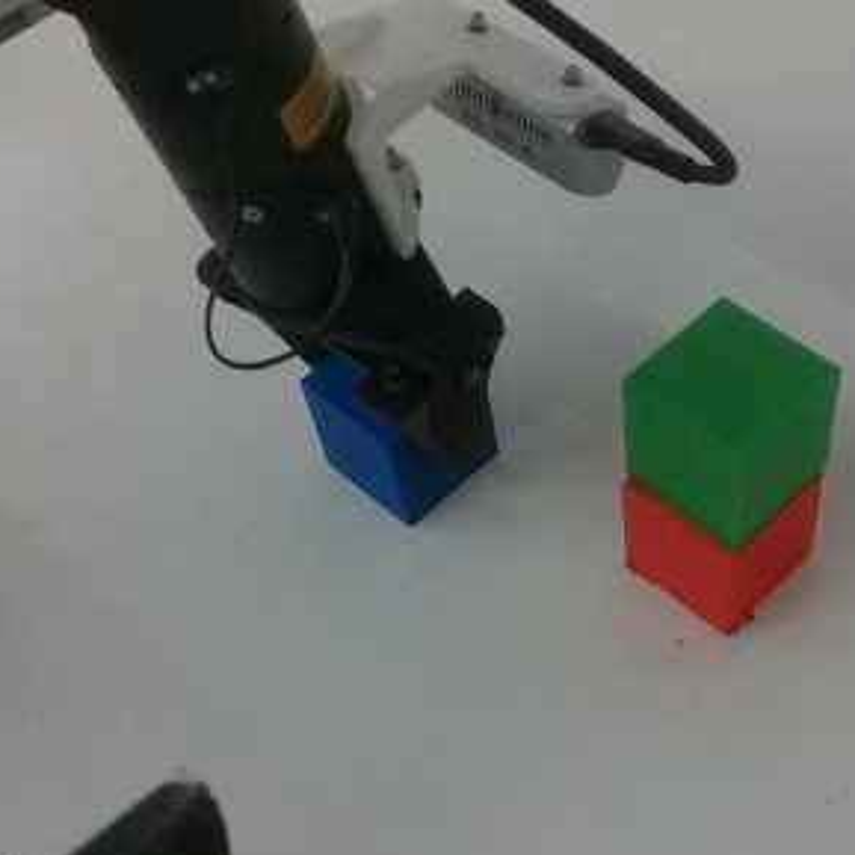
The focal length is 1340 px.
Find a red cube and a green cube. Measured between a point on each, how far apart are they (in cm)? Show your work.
Red cube: at (720, 578), depth ≈ 45.7 cm
Green cube: at (732, 394), depth ≈ 40.8 cm
Difference across the image ≈ 5.8 cm
Depth difference = 45.7 - 40.8 = 4.9 cm
Total distance = sqrt(difference across the image^2 + depth difference^2) = sqrt(5.8^2 + 4.9^2) = 7.6 cm
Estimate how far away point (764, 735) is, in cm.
45.7
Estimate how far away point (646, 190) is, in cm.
61.1
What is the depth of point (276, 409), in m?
0.555
